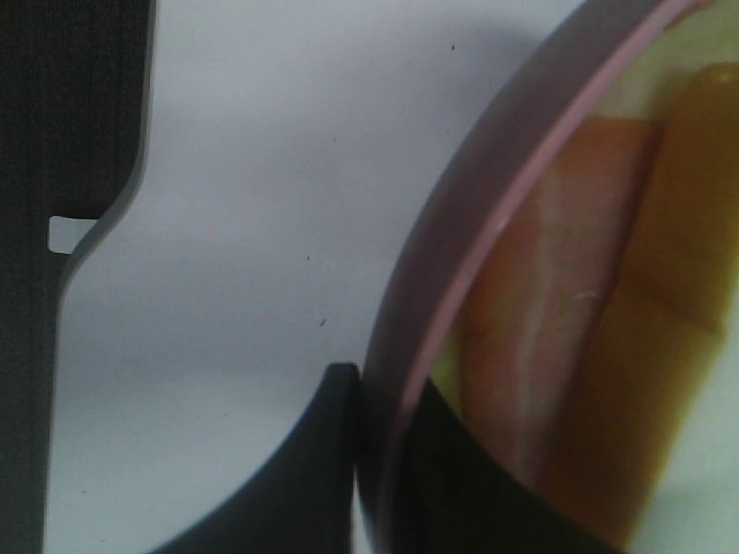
Going by depth from the camera, is the spot at pixel (162, 446) the nearer one relative to the spot at pixel (424, 398)?
Answer:
No
How far does the spot at pixel (151, 402) sit from the spot at pixel (109, 457)? In inches, please.
Answer:
About 1.3 in.
Please tell me the depth of the spot at pixel (125, 191) as seen from the camera. In inches, please.
Answer:
It's about 8.6 in away.
What's the camera's distance to the spot at pixel (98, 247)? In inches, please.
Answer:
8.7 in.
